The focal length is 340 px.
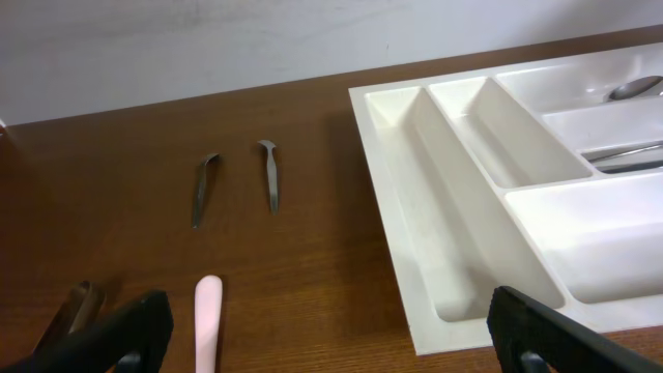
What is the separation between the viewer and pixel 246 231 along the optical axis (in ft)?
1.07

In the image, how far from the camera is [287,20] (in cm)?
53.1

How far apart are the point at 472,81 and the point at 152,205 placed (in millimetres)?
401

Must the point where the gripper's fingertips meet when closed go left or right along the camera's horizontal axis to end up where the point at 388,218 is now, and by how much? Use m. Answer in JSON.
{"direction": "right", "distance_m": 0.042}

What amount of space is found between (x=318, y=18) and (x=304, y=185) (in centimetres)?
31.5

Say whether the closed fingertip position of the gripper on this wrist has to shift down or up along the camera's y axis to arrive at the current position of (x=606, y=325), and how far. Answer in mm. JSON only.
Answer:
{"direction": "down", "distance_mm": 38}

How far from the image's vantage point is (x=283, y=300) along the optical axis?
10.47 inches

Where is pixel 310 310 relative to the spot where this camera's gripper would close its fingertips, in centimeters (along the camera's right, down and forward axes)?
(-1.6, 6.0, 16.2)

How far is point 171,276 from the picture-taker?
0.30 m

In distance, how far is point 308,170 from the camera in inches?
15.35

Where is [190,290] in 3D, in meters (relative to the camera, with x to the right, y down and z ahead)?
(-0.121, 0.087, 0.283)

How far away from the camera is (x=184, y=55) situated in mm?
546

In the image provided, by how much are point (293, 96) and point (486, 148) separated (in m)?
0.30

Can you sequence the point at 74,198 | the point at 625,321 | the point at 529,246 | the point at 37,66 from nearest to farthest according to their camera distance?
1. the point at 625,321
2. the point at 529,246
3. the point at 74,198
4. the point at 37,66

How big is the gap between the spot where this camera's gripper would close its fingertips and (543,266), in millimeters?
169

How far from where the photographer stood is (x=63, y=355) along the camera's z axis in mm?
60

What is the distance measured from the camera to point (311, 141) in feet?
1.43

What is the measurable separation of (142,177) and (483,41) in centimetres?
57.8

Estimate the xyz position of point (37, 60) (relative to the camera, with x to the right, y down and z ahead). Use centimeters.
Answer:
(-46.8, -20.1, 52.8)

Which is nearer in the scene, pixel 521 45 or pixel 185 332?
pixel 185 332

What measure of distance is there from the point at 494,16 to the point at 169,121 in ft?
1.83

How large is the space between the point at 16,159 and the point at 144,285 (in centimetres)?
38.9

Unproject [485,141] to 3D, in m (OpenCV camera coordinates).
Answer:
(0.178, -0.054, 0.392)

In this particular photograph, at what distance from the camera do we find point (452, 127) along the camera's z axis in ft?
1.09

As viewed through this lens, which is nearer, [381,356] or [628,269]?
[381,356]

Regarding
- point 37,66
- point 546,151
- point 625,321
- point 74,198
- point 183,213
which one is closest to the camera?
point 625,321

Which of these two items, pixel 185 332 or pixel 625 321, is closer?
pixel 625 321
